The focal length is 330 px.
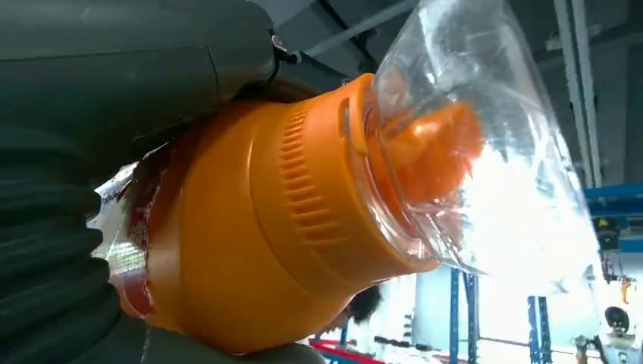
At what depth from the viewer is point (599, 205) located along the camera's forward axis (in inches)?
79.00
